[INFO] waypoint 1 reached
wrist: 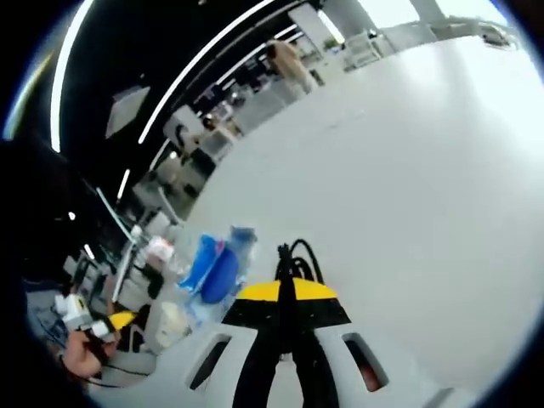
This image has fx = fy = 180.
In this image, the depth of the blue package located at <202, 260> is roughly 30.1 centimeters.
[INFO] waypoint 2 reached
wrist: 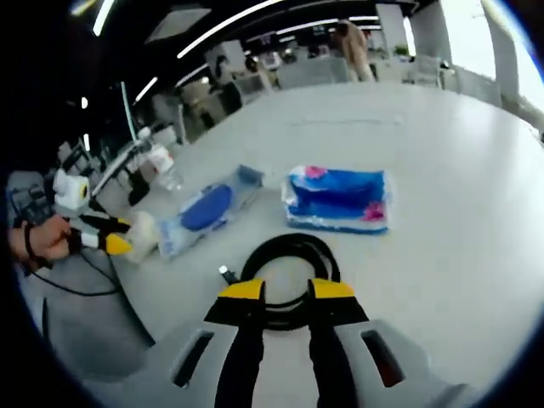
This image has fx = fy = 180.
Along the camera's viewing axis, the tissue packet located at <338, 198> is 21.5 centimeters out.
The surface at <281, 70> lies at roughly 98.5 centimeters from the camera.
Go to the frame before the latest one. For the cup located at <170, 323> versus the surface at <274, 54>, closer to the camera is the cup located at <170, 323>.
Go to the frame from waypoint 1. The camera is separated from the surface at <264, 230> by 31.0 centimeters.
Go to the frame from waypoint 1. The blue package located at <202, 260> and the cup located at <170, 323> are 14.0 centimeters apart.
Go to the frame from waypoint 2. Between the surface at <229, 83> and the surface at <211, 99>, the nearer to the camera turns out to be the surface at <229, 83>.
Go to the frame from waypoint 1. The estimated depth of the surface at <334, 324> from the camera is 5.9 centimeters.
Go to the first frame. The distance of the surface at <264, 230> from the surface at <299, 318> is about 24.8 centimeters.
